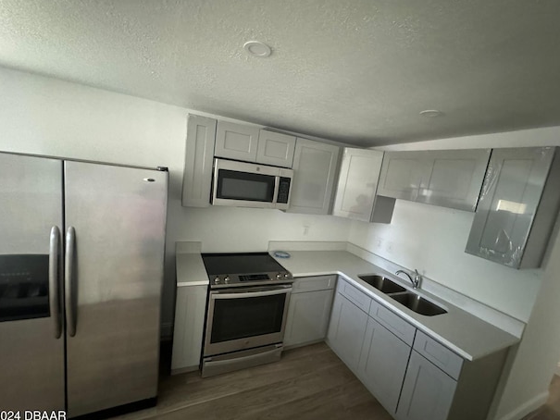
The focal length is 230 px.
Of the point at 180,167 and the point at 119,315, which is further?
the point at 180,167

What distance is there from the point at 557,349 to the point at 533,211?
165cm

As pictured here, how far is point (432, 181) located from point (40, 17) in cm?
250

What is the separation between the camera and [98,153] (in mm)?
1958

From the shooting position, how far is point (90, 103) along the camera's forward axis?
1894 millimetres

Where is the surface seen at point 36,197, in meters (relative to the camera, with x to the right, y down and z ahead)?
(-1.35, -0.07, 1.26)

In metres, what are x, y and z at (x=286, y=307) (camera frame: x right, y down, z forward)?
(0.06, 0.97, 2.23)

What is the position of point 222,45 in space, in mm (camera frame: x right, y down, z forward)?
(-258, -734, 1033)

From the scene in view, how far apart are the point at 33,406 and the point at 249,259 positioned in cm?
178

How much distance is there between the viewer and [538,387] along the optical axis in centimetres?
202

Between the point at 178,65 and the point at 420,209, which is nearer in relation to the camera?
the point at 178,65

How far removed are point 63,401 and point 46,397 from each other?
3.8 inches

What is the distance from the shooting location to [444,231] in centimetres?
214

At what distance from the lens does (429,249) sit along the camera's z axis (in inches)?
88.7

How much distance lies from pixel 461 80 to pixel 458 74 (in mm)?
76

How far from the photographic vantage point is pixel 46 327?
1360 mm

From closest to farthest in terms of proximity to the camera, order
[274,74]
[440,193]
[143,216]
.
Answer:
1. [274,74]
2. [143,216]
3. [440,193]

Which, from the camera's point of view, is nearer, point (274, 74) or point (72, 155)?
point (274, 74)

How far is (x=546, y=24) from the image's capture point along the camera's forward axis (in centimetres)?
69

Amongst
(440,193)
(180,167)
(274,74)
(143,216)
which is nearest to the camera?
(274,74)

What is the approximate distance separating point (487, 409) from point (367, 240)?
176 centimetres

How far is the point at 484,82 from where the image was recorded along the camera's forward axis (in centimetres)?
107

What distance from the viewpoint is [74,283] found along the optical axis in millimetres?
1386
